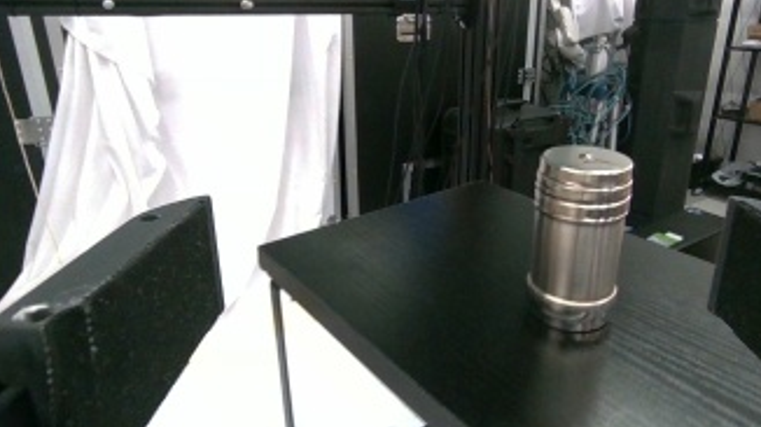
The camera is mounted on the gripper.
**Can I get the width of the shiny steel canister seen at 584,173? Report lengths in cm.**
Approximately 3.6 cm

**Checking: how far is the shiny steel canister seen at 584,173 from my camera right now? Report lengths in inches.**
Approximately 8.3 in

